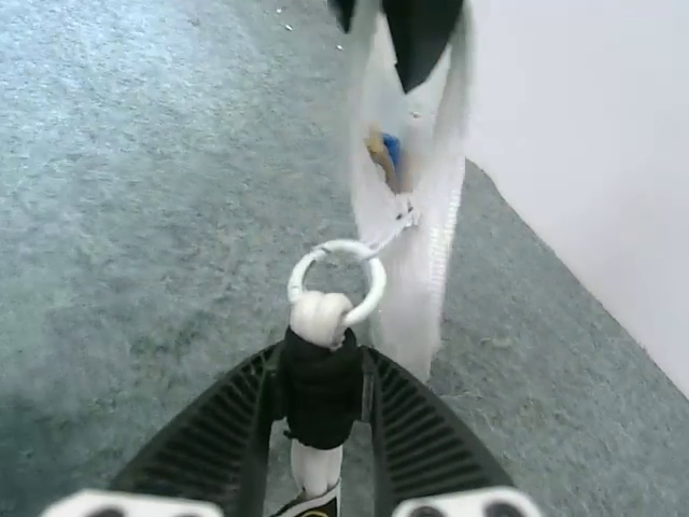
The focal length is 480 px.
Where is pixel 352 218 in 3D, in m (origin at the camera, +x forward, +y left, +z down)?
(0.387, 0.002, -0.033)

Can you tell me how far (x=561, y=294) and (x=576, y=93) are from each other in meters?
0.19

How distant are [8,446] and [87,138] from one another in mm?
201

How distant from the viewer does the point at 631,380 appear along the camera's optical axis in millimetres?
409

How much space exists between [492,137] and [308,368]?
474mm

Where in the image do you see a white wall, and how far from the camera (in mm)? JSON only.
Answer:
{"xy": [592, 162], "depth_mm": 460}

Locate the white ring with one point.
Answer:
(336, 248)

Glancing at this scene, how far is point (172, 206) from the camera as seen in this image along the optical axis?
320mm

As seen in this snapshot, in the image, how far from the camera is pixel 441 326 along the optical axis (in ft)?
1.16

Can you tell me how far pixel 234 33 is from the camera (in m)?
0.49

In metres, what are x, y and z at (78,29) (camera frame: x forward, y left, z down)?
(0.388, 0.221, -0.184)

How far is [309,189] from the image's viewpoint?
1.270ft

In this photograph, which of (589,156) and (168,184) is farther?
(589,156)

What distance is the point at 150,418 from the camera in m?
0.23

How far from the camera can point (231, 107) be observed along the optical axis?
0.41 metres

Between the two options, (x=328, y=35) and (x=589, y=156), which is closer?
(x=589, y=156)

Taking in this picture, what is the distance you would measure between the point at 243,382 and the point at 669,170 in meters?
0.43

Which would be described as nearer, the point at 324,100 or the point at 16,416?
the point at 16,416

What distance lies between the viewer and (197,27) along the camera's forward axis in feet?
1.53

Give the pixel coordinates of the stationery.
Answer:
(384, 151)
